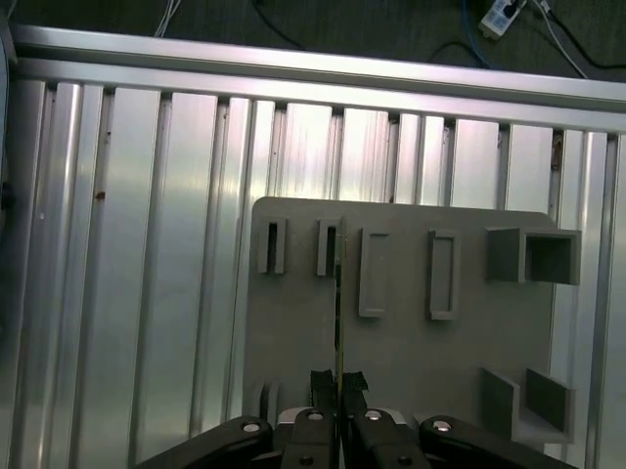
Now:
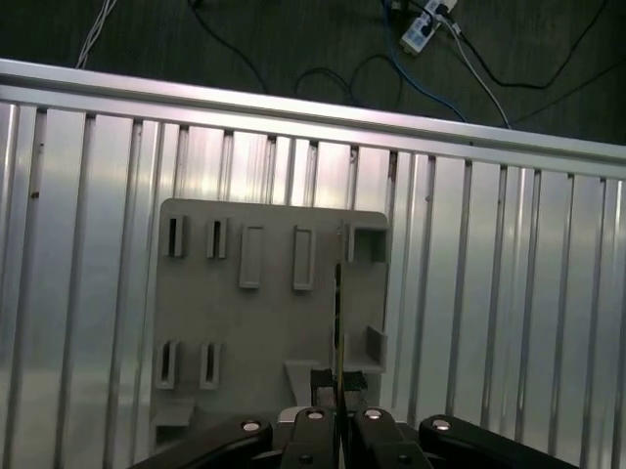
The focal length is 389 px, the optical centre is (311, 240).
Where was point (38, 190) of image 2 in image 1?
[104, 189]
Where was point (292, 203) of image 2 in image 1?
[423, 202]
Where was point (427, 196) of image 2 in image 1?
[606, 191]
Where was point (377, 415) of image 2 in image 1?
on the gripper
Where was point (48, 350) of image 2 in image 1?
[115, 391]
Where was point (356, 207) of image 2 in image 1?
[508, 207]
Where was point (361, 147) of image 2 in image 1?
[513, 124]
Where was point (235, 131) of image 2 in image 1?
[346, 108]
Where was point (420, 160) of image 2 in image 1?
[595, 141]
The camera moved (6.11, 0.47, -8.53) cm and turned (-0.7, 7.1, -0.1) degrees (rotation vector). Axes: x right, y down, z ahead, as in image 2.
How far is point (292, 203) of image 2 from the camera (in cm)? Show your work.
Same point in image 1: (423, 202)
Lens distortion: small
With the camera's turn undone = (423, 202) rotated by (0.7, -7.1, 0.1) degrees = (373, 198)
Parallax in x = 373 − 292 = 81 px
Pixels from centre = 373 − 311 = 62 px
Depth = (focal length × move right − pixels from centre × move ahead) / parallax = (389 × 6.11 − 62 × (-8.53)) / 81 = (2376.79 − (-528.86)) / 81 = 2905.65 / 81 = 35.9 cm
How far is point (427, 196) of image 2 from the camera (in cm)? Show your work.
Same point in image 1: (606, 191)
Lens distortion: small
With the camera's turn undone = (606, 191) rotated by (0.7, -7.1, 0.1) degrees = (537, 191)
Parallax in x = 537 − 427 = 110 px
Pixels from centre = 537 − 311 = 226 px
Depth = (focal length × move right − pixels from centre × move ahead) / parallax = (389 × 6.11 − 226 × (-8.53)) / 110 = (2376.79 − (-1927.78)) / 110 = 4304.57 / 110 = 39.1 cm
